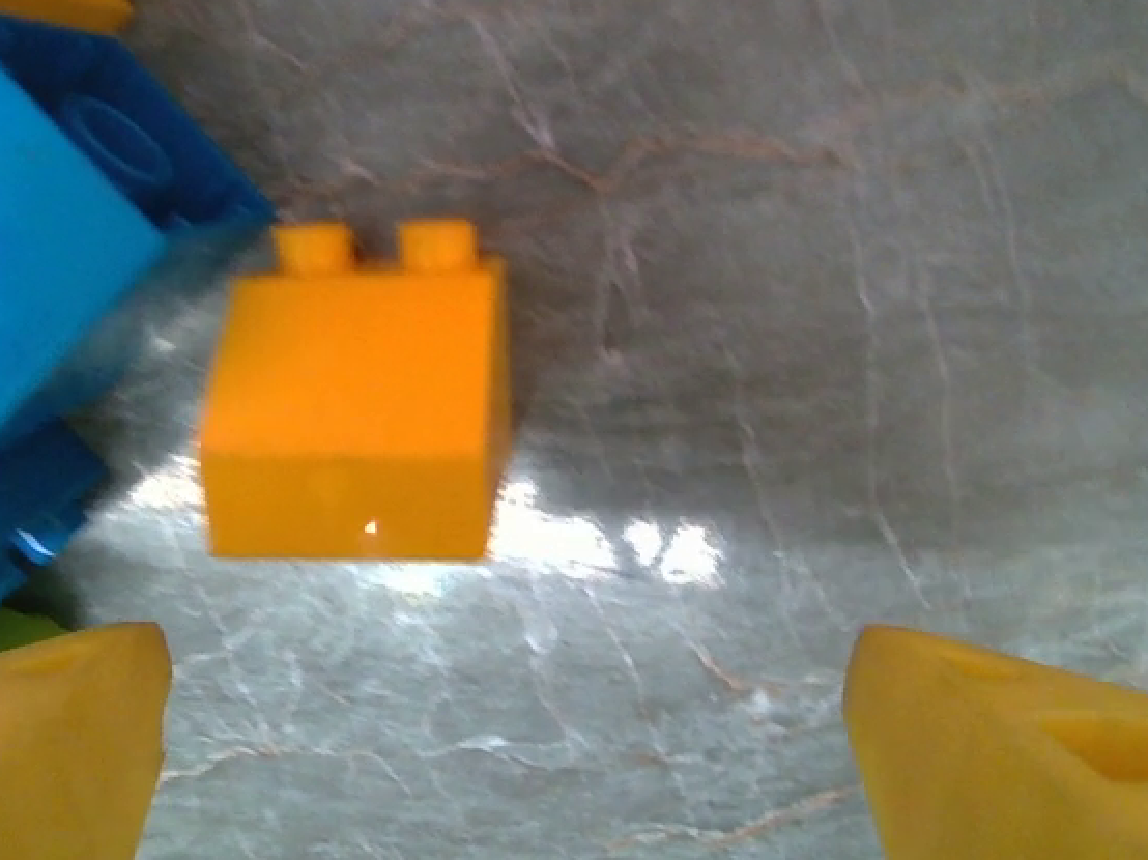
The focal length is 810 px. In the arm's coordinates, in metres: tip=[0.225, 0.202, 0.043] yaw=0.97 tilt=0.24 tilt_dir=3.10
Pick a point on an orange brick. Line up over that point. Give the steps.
Orange brick: pixel (355, 409)
Where the gripper would land: (534, 548)
Gap right in the image ≈ -0.017 m
Gap up in the image ≈ 0.031 m
Image right, in the arm's axes = (cos(yaw), sin(yaw)) = (cos(0.97), sin(0.97)) = (0.565, 0.825)
Image up, in the arm's axes = (-sin(yaw), cos(yaw)) = (-0.825, 0.565)
Move = gap right * image right + gap up * image up = -0.017 * (0.565, 0.825) + 0.031 * (-0.825, 0.565) = (-0.035, 0.003) m
New position = tip + move = (0.225, 0.202) + (-0.035, 0.003) = (0.190, 0.205) m
Length of the move = sqrt((-0.035)^2 + 0.003^2) = 0.035 m
Lined up before the move (within 0.02 m)? 0.035 >= 0.02, so no
